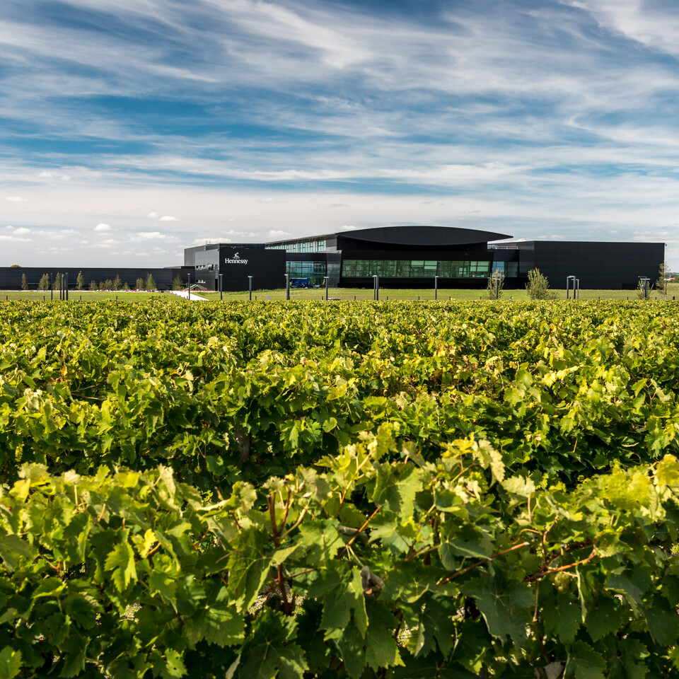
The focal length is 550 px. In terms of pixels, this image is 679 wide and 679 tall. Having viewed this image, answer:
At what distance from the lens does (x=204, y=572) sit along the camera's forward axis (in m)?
2.03

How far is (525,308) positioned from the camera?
2286cm

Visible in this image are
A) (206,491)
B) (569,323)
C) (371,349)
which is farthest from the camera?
(569,323)

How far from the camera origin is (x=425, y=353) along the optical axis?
9422 millimetres

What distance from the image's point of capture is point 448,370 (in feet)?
24.6

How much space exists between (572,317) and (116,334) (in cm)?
1177

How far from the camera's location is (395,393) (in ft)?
23.7

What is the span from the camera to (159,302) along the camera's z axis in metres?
23.8

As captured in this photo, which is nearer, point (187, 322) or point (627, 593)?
point (627, 593)

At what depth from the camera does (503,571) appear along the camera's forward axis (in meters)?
2.10

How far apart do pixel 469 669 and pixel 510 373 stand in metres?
7.43

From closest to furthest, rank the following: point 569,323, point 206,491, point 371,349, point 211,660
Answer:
point 211,660 → point 206,491 → point 371,349 → point 569,323

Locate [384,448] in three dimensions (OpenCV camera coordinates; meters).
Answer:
(0.19, 0.47, 2.33)

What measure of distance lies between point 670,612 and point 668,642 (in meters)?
0.13

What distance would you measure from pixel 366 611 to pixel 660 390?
464 centimetres

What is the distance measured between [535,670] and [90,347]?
23.6 feet

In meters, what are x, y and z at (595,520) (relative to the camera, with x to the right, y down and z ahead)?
(1.05, 0.74, 2.24)

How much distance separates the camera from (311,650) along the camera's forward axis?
2.06 meters

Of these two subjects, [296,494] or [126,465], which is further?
[126,465]

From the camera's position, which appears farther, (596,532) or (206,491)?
(206,491)

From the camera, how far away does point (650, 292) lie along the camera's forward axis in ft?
220

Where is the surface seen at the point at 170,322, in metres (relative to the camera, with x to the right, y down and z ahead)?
(-4.36, -0.45, 14.12)

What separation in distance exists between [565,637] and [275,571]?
115 cm
